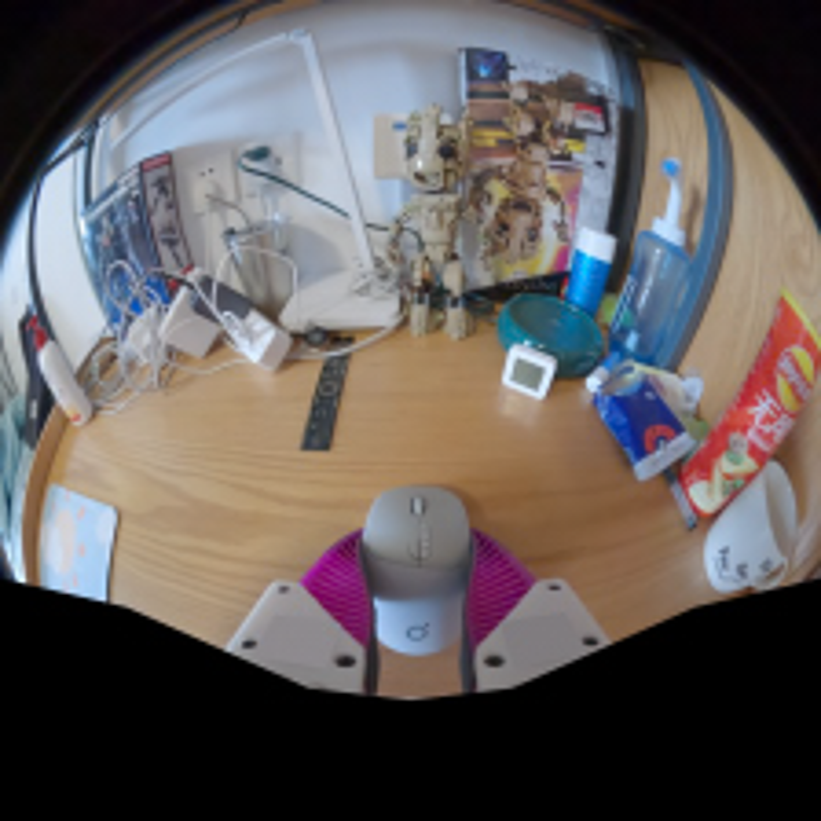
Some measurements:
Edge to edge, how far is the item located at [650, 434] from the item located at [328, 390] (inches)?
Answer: 9.2
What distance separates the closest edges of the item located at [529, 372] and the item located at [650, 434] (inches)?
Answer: 1.7
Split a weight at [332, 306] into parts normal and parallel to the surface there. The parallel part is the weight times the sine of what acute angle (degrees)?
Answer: 3
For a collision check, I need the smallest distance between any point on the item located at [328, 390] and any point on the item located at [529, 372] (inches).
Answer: 6.0
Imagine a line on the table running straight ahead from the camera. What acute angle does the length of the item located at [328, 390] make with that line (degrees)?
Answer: 1
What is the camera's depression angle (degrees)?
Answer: 48
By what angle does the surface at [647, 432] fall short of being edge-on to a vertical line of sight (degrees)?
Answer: 76
